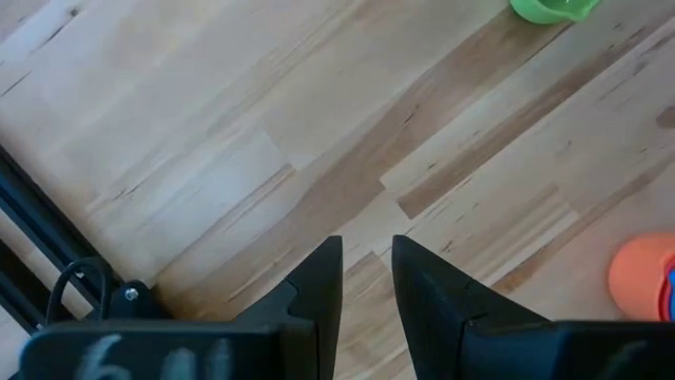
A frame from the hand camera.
In this image, is the spot at pixel 27,61 over 200 millimeters away from the camera?
Yes
In this image, is the spot at pixel 21,169 over 170 millimeters away from the camera?
Yes
In this image, is the spot at pixel 126,239 over 400 millimeters away from the camera?
No
In this image, is the spot at pixel 432,315 over 40 millimeters away from the camera?
Yes
